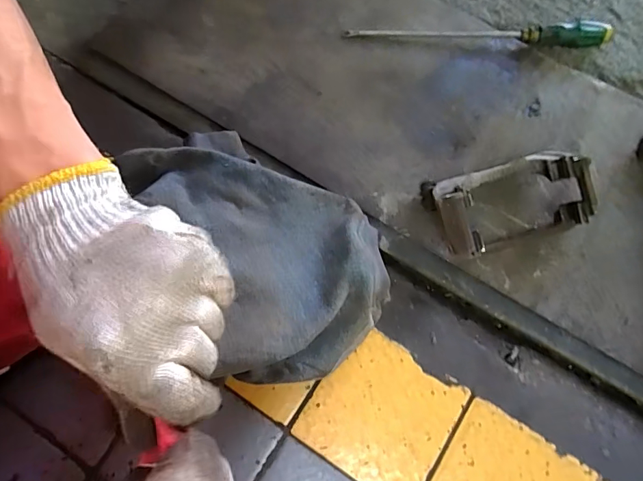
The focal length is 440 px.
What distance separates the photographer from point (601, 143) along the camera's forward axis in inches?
23.68

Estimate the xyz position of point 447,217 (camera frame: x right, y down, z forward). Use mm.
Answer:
(146, -27, 507)

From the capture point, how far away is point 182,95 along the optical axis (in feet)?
2.07

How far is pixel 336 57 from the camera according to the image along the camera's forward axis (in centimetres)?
63.7

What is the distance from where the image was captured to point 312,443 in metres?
0.48

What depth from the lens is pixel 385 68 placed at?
0.63 meters

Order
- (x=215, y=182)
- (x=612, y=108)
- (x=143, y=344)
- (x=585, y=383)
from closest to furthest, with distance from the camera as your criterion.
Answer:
(x=143, y=344) < (x=215, y=182) < (x=585, y=383) < (x=612, y=108)

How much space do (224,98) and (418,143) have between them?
28.3 cm

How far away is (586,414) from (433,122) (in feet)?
1.34

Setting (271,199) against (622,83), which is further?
(622,83)

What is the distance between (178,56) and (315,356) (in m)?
0.48

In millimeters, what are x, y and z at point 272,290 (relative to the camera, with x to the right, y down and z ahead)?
(-51, 51, 452)

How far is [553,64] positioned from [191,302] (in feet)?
2.14

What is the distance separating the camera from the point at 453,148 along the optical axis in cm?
60.7

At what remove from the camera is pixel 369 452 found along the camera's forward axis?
478mm

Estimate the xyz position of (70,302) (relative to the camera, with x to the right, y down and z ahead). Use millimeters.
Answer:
(-124, 30, 215)

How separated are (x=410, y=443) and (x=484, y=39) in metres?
0.57

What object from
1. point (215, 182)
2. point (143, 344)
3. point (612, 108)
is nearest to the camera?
point (143, 344)

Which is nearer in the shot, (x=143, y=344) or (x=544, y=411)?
(x=143, y=344)

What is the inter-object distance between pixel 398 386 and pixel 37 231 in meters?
0.40

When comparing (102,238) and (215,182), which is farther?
(215,182)

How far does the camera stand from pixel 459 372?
1.650ft

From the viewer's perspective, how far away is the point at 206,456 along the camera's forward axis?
220 millimetres
